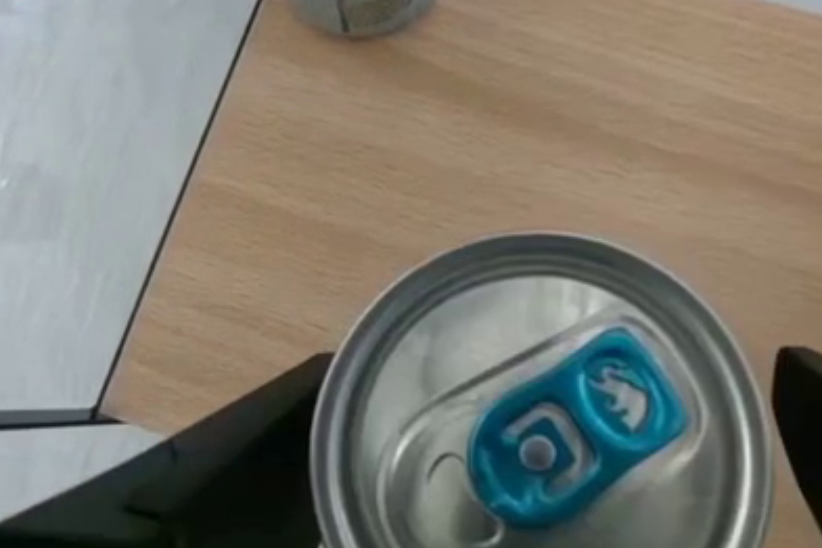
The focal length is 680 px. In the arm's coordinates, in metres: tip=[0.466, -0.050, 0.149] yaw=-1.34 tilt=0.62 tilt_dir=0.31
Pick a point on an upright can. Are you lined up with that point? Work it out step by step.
Upright can: at (540, 450)
Spot straight below the gripper: (559, 389)
Error right in the picture: about -0.003 m
Error up in the picture: about -0.010 m
Picture right, in the arm's axes = (cos(yaw), sin(yaw)) = (cos(-1.34), sin(-1.34)) = (0.229, -0.973)
Picture up, in the arm's axes = (-sin(yaw), cos(yaw)) = (0.973, 0.229)
Move = error right * picture right + error up * picture up = -0.003 * (0.229, -0.973) + (-0.010) * (0.973, 0.229) = (-0.010, 0.001) m
Goal = tip + move = (0.466, -0.050) + (-0.010, 0.001) = (0.456, -0.049) m
Distance to move = sqrt((-0.010)^2 + 0.001^2) = 0.010 m
Lined up (within 0.02 m)? 0.010 < 0.02, so yes
